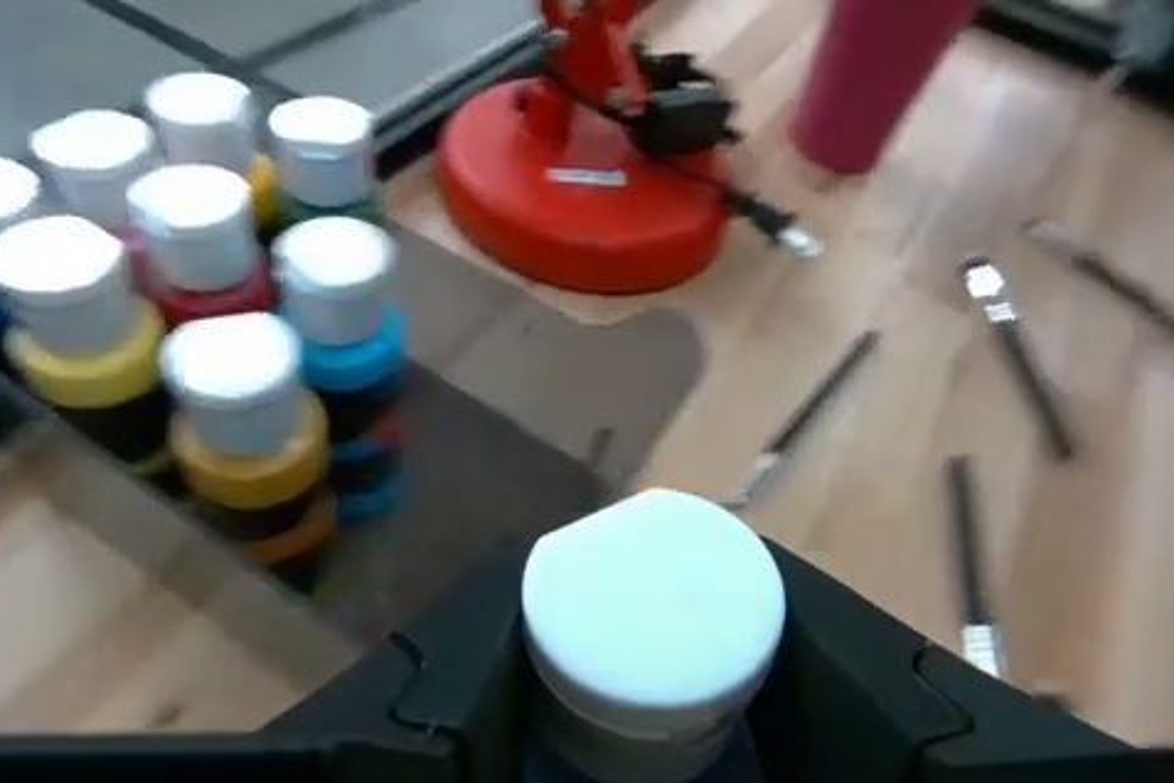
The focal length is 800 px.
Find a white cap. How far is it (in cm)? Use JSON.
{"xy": [321, 126], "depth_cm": 22.9}
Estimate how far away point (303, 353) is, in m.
0.208
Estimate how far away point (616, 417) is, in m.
0.318
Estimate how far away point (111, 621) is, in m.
0.236
